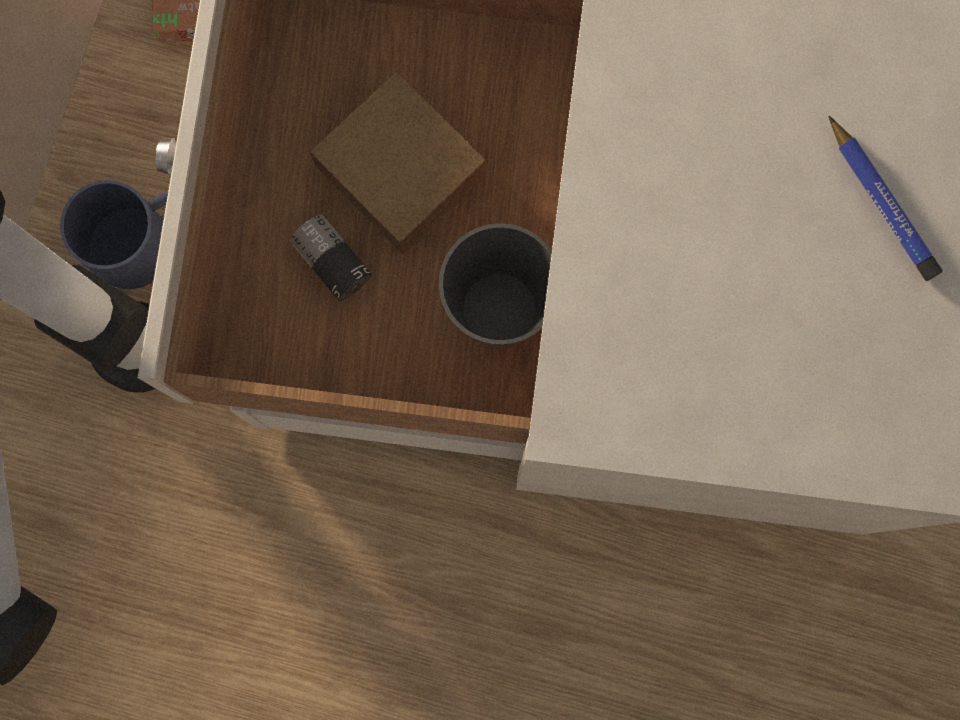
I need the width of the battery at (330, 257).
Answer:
Looks like 3.2 cm.
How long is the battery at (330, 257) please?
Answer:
Around 6.5 cm, longest side.
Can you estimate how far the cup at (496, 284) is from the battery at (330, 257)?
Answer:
13.1 cm or so.
